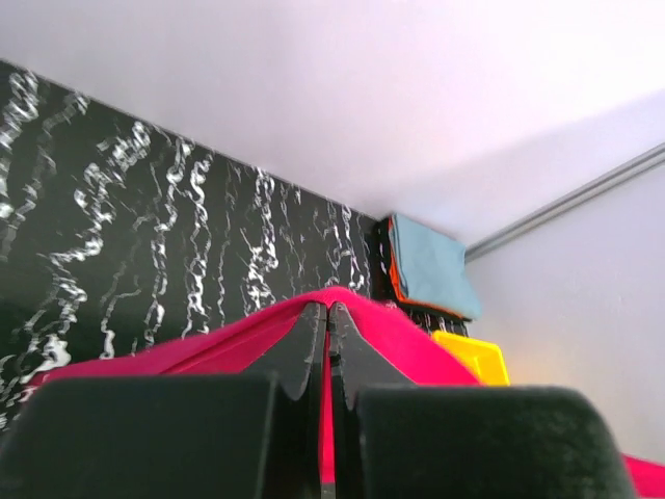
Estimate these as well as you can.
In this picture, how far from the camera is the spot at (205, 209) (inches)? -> It's 27.2 in away.
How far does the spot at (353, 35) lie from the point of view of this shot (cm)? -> About 58.3 cm from the camera.
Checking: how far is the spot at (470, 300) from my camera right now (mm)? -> It's roughly 985 mm from the lens.
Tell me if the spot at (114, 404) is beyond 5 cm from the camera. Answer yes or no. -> No
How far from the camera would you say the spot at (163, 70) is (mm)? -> Depth: 611 mm.
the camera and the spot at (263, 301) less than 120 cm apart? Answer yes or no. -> Yes
